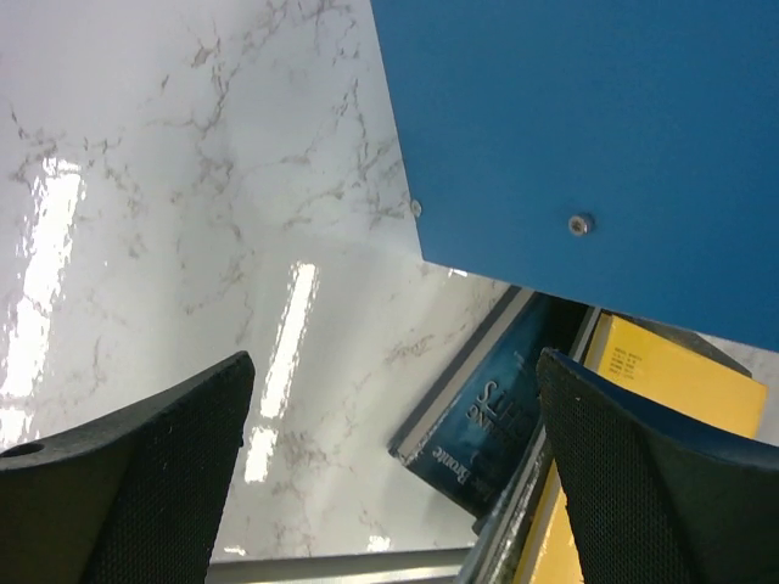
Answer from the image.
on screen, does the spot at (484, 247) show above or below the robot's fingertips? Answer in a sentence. In the image, the spot at (484, 247) is above the robot's fingertips.
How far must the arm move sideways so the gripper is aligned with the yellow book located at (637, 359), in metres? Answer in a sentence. Lining my fingers up with the yellow book located at (637, 359) takes a sideways move of 0.150 metres to the right.
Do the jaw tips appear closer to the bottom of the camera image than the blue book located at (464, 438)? No.
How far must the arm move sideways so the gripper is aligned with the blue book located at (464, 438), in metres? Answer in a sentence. Lining my fingers up with the blue book located at (464, 438) takes a sideways move of 0.049 metres to the right.
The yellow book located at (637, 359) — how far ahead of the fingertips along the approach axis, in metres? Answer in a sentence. The remaining forward travel before the fingers are even with the yellow book located at (637, 359) is 0.074 metres.
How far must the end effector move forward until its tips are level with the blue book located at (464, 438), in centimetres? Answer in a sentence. The gripper's remaining advance to be level with the blue book located at (464, 438) is 5.2 centimetres.
